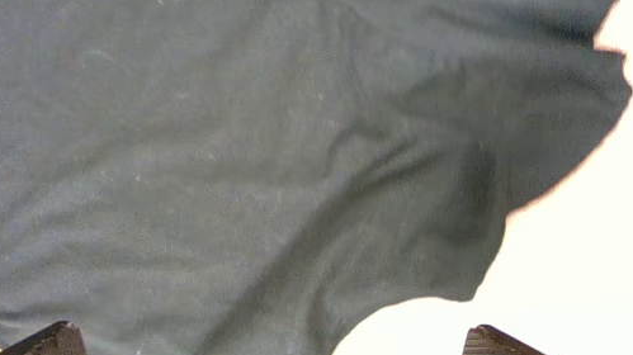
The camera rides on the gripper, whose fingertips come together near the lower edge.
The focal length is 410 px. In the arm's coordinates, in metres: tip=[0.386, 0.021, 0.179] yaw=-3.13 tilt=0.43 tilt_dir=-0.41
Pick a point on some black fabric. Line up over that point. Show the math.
Black fabric: at (240, 146)
Where the gripper would land: (386, 180)
Gap right in the image ≈ -0.105 m
Gap up in the image ≈ 0.015 m
Image right, in the arm's axes = (cos(yaw), sin(yaw)) = (cos(-3.13), sin(-3.13)) = (-1.000, -0.012)
Image up, in the arm's axes = (-sin(yaw), cos(yaw)) = (0.012, -1.000)
Move = gap right * image right + gap up * image up = -0.105 * (-1.000, -0.012) + 0.015 * (0.012, -1.000) = (0.105, -0.014) m
Target = tip + move = (0.386, 0.021) + (0.105, -0.014) = (0.491, 0.007) m
Length of the move = sqrt(0.105^2 + (-0.014)^2) = 0.106 m
Lined up already (within 0.02 m)? 0.106 >= 0.02, so no
